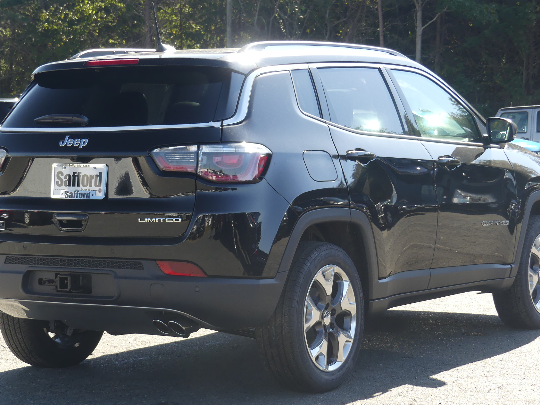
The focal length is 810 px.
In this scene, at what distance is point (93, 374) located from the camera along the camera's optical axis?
4.86 metres

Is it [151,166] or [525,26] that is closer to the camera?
[151,166]

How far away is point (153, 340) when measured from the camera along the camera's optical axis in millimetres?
5863

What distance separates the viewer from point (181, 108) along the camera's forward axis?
3930 millimetres

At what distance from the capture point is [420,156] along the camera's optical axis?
5.03m

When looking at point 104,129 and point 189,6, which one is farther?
point 189,6

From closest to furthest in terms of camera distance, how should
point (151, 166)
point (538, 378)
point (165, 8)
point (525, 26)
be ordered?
point (151, 166) < point (538, 378) < point (525, 26) < point (165, 8)

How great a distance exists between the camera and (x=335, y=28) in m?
39.9

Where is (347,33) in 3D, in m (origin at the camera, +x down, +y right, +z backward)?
(-8.10, 3.74, -38.85)

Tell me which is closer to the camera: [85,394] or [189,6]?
[85,394]

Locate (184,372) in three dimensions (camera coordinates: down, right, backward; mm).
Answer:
(1024, -517, -4883)

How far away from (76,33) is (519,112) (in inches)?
1045

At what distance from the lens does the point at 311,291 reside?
430cm

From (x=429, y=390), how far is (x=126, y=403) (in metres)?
1.63

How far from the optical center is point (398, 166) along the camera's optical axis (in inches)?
189

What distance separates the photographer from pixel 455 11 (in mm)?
34847

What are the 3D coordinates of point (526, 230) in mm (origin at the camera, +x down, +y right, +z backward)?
(209, 1912, -6041)

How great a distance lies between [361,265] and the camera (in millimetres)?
4659

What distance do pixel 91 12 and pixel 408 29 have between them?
16.0m

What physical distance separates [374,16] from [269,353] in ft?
121

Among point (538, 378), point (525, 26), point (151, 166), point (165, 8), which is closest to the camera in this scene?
point (151, 166)

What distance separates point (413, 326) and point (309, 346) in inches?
90.5

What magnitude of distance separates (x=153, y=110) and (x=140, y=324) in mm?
1045
